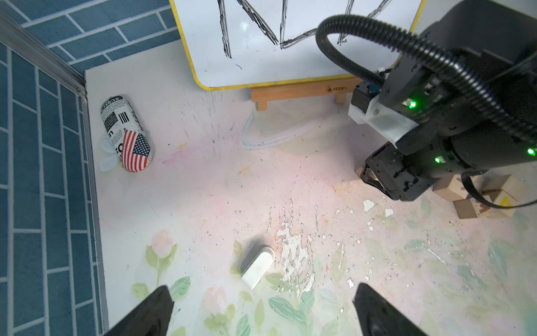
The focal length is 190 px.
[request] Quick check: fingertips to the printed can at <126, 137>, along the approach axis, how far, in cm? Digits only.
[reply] 28.6
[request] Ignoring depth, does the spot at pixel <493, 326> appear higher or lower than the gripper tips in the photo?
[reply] lower
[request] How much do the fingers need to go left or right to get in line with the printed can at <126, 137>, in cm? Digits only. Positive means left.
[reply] +25.4
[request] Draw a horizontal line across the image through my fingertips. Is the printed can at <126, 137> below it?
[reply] no
